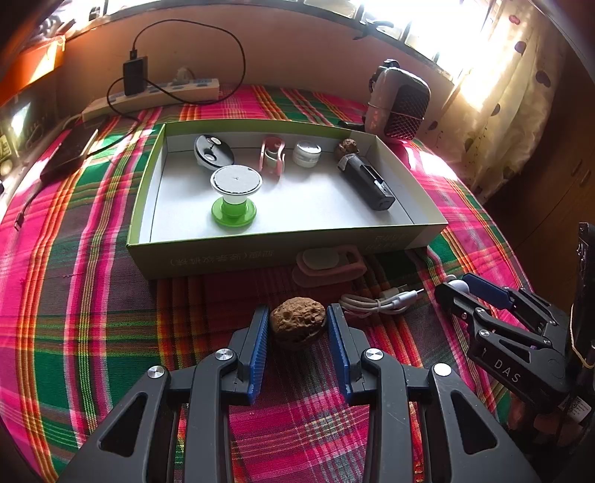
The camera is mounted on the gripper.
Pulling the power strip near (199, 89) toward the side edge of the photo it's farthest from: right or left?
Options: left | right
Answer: right
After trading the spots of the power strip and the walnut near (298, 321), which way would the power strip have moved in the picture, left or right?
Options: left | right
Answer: right
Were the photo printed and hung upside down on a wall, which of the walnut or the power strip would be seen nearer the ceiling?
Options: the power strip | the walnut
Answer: the walnut
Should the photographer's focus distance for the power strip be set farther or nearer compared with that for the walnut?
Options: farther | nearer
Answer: farther
